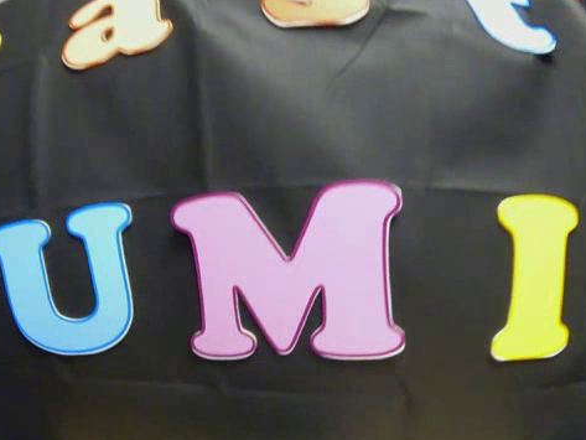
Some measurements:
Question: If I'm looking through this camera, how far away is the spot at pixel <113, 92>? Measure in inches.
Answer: The spot at pixel <113, 92> sits about 25.3 in away.

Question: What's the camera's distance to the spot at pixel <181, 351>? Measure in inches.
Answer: The depth is 24.8 in.

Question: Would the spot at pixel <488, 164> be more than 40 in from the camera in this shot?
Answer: no

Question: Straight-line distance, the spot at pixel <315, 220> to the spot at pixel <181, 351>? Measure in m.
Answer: Straight line: 0.342 m.

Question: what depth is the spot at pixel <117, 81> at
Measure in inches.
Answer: Depth: 25.3 in.

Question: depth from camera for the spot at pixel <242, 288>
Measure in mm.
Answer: Approximately 616 mm.

